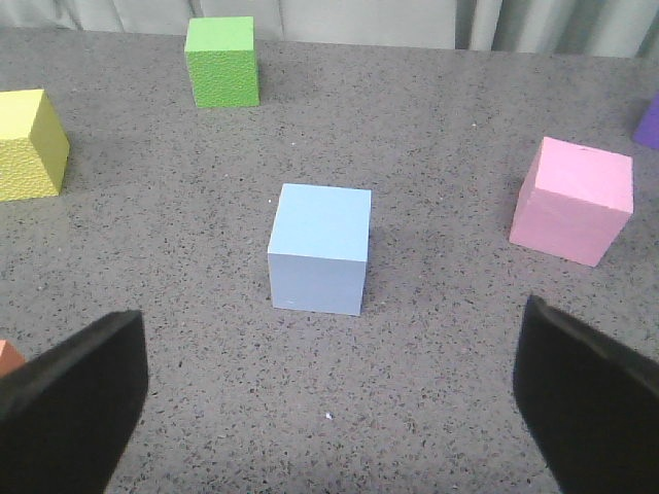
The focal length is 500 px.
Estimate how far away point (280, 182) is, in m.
0.428
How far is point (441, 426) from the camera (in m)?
0.294
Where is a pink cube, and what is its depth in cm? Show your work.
Location: (575, 203)
Edges: (560, 256), (591, 148)
Span in pixels = √((591 - 560)² + (256 - 148)²) = 112 px
Physical span ≈ 8.1 cm
Distance = focal length × physical span / span in pixels = 500 × 8.1 / 112 = 36.2 cm
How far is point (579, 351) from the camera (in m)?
0.080
